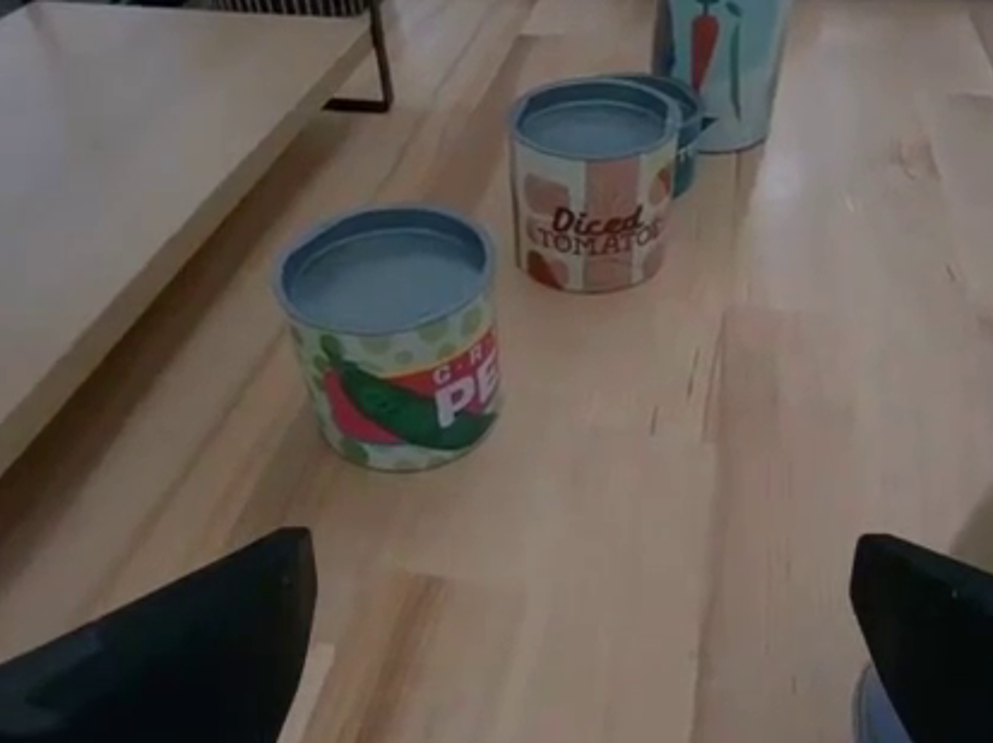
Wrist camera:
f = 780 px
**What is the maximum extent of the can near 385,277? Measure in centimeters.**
8.4

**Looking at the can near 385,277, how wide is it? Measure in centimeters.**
5.7

